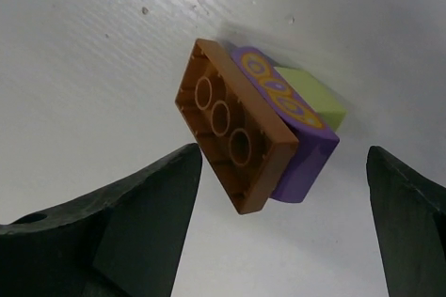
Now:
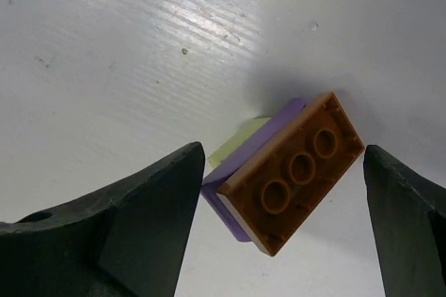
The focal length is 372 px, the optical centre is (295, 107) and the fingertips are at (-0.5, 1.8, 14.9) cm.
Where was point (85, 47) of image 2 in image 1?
out of view
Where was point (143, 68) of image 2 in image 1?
[93, 16]
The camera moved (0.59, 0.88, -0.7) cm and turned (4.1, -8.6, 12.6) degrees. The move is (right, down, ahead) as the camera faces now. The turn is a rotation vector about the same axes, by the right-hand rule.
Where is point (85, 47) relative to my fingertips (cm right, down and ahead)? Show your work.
In image 1: out of view, so can't triangulate
Depth ≈ 17.6 cm
Right of the camera ≈ -10.1 cm
Down from the camera ≈ -2.9 cm
Offset = (right, down, depth) − fingertips = (-10.1, -2.9, 17.6) − (-0.5, 1.8, 14.9) = (-9.6, -4.7, 2.7) cm
Would closing now pinch that exact spot? no
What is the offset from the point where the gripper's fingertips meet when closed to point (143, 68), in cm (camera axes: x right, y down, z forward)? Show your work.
In image 1: (93, 16)
Lens distortion: small
Without the rotation = (93, 16) rotated by (-4.1, 8.6, -12.6) degrees = (151, 85)
Parallax in y = 85 − 68 = 17 px
Pixels from centre = 85 − 107 = -22 px
Depth = (focal length × move down − pixels from centre × move ahead) ÷ parallax = (372 × 0.88 − (-22) × (-0.7)) ÷ 17 = (327.36 − 15.4) ÷ 17 = 311.96 ÷ 17 = 18.4 cm
Right of the camera = (x − centre x) × depth ÷ focal length = (143 − 295) × 18.4 ÷ 372 = -7.5 cm
Down from the camera = (y − centre y) × depth ÷ focal length = (68 − 107) × 18.4 ÷ 372 = -1.9 cm
Offset = (right, down, depth) − fingertips = (-7.5, -1.9, 18.4) − (-0.5, 1.8, 14.9) = (-7.0, -3.7, 3.5) cm
Would closing now pinch that exact spot? no
